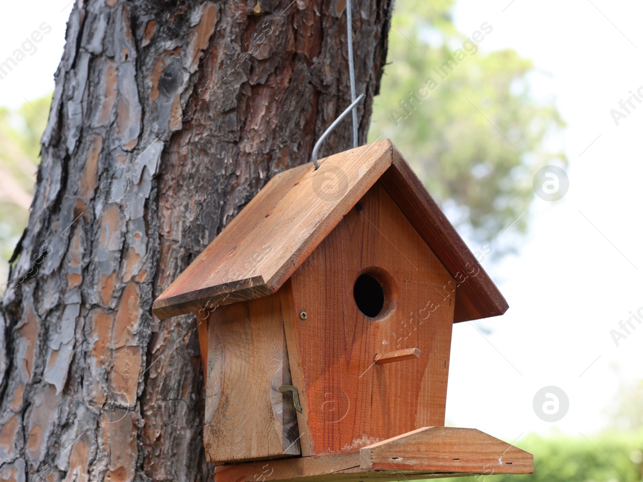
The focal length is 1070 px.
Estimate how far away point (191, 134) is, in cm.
86.4
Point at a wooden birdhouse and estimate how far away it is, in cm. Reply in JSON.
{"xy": [336, 331], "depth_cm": 73.3}
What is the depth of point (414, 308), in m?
0.778
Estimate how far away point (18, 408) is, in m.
0.843
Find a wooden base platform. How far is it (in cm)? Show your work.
Pixel: (389, 461)
Edges: (214, 475), (529, 454)
Size in the image = √((529 - 214)² + (475 - 454)²) = 316 px
Actual size ≈ 20.7 cm
Distance = focal length × actual size / size in the image = 1070 × 20.7 / 316 = 70.1 cm
